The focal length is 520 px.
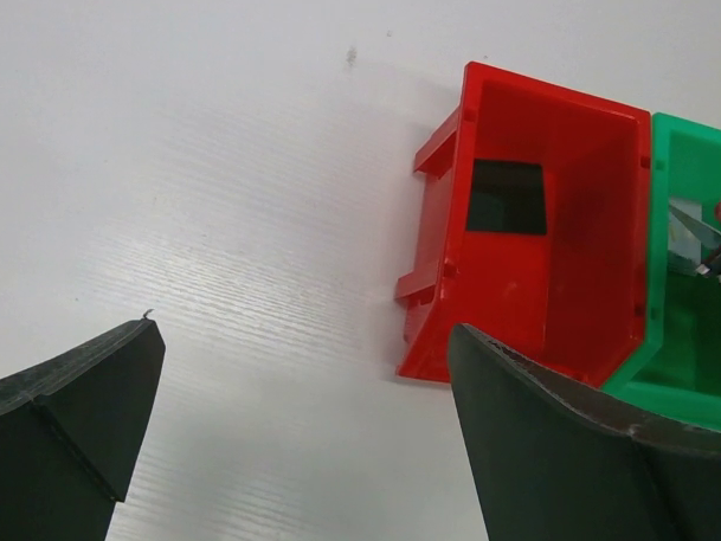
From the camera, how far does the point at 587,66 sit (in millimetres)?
415

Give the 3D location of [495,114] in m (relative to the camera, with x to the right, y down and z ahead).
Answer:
(0.083, -0.097, 0.328)

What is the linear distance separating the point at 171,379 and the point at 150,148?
0.14m

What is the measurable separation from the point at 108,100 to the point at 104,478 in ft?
0.91

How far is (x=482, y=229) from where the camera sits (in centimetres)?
36.2

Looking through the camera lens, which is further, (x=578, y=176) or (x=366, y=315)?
(x=578, y=176)

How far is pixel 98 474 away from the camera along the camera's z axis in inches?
4.09

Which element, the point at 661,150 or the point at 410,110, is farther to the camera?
the point at 410,110

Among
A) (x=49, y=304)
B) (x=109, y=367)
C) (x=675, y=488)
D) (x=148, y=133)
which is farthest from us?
(x=148, y=133)

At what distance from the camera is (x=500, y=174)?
37.1 centimetres

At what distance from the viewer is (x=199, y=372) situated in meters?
0.30

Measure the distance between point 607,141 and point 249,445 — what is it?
0.30 metres

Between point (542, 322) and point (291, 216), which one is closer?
point (291, 216)

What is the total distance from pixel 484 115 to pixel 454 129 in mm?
36

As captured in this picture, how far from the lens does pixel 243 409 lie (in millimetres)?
303

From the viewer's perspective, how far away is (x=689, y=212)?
0.40m

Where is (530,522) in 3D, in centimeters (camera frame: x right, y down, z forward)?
(3.0, 4.4, 9.2)

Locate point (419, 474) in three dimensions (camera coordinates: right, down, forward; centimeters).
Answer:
(3.6, 12.8, 32.5)

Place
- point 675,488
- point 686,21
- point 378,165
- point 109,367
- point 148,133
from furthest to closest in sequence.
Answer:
point 686,21 → point 378,165 → point 148,133 → point 109,367 → point 675,488

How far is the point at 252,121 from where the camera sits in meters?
0.34

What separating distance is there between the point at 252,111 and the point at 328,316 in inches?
5.68

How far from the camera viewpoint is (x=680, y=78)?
1.433ft

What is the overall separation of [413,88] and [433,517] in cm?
28.9
